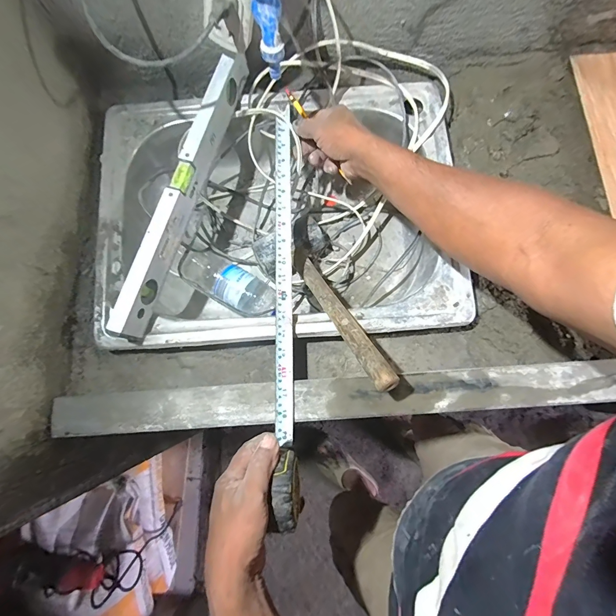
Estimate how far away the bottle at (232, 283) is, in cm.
57.0
